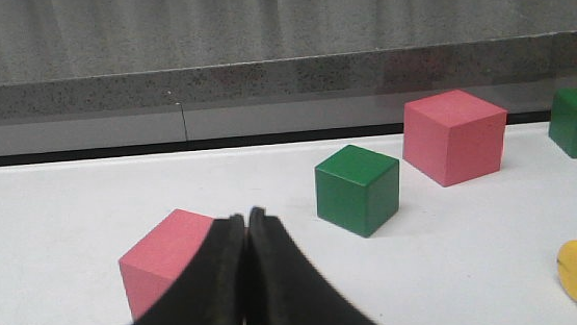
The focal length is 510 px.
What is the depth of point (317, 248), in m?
0.399
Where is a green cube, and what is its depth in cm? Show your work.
Location: (359, 178)
Edges: (357, 147), (357, 232)
Size in pixels = 232 - 147 = 85 px
Actual size: about 7.0 cm
Distance from the camera = focal length * actual size / size in pixels = 510 * 7.0 / 85 = 42.0 cm
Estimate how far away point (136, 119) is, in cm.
55.6
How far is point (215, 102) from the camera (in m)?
0.539
